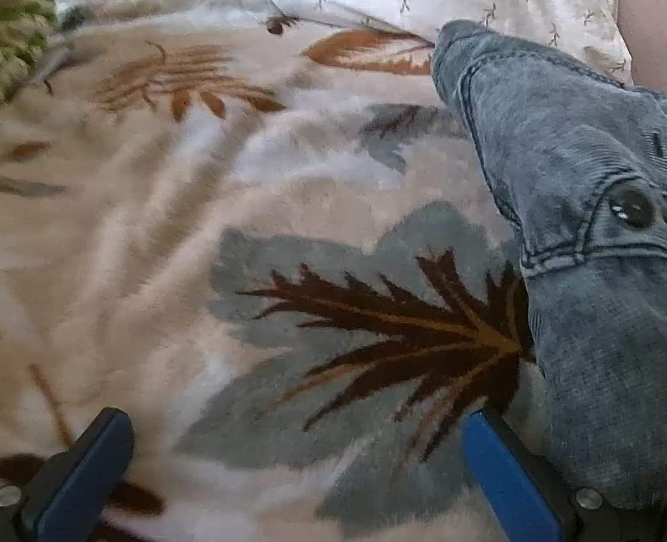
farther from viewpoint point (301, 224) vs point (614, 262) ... Point (301, 224).
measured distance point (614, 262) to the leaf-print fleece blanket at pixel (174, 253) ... 13 cm.
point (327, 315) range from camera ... 12 cm.
